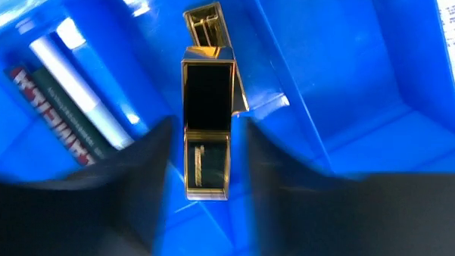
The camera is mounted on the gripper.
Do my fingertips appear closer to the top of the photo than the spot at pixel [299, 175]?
Yes
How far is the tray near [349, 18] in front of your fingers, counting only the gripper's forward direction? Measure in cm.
About 8.6 cm
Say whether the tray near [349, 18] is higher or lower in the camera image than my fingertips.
Higher
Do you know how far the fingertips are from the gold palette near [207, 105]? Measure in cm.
About 1.5 cm
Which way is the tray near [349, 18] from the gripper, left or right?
Right
